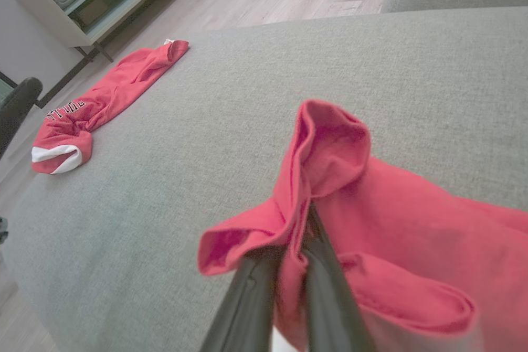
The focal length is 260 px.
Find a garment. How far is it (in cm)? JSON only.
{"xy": [63, 141], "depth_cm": 34.4}
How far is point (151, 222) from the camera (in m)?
0.242
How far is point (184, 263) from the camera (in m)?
0.207
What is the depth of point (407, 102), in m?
0.203
